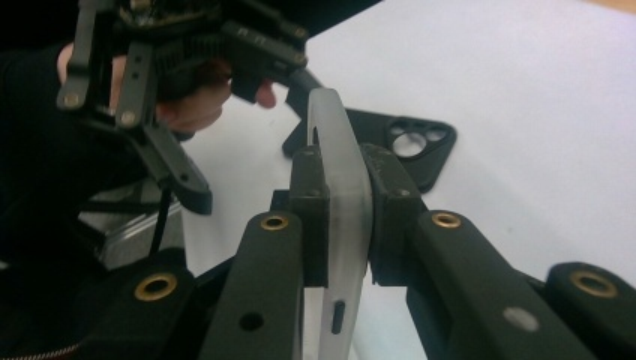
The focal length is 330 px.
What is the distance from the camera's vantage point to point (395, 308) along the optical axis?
0.22 m

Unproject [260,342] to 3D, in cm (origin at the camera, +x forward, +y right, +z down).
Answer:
(4.6, -0.8, 2.3)

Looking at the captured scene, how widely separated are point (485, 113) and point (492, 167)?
66mm

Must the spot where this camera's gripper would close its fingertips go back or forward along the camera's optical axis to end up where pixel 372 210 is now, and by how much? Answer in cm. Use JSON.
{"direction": "back", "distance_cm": 2.8}

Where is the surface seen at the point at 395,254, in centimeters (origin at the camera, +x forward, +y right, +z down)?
(8.3, 2.0, 1.9)

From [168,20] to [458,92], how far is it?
0.28 meters

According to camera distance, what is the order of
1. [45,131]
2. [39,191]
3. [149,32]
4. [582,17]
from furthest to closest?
[582,17]
[39,191]
[45,131]
[149,32]

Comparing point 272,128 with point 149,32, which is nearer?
point 149,32

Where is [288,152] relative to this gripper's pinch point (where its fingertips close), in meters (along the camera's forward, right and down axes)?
(0.230, -0.039, -0.035)

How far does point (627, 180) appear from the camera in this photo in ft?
0.73

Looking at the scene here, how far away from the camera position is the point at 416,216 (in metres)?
0.08

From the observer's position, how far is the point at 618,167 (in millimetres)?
231

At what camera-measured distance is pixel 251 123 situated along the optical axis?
1.338 ft

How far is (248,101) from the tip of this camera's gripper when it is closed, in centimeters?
12.1

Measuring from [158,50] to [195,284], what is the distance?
13.9 centimetres

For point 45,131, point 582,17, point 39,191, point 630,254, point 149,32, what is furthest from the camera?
point 582,17

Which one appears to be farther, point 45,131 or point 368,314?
point 45,131

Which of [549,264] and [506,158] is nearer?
[549,264]

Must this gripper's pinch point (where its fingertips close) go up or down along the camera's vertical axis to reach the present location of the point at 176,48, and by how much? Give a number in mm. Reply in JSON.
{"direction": "up", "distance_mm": 73}

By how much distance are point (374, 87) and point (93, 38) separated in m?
0.29

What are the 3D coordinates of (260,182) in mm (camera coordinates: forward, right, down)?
(337, -59, 3)

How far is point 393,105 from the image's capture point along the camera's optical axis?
34.8cm

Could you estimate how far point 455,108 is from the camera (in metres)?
0.32

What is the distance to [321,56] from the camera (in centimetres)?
46.0

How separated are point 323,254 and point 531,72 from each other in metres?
0.33

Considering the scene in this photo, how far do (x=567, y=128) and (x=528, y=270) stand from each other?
134 mm

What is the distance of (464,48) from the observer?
37.1 cm
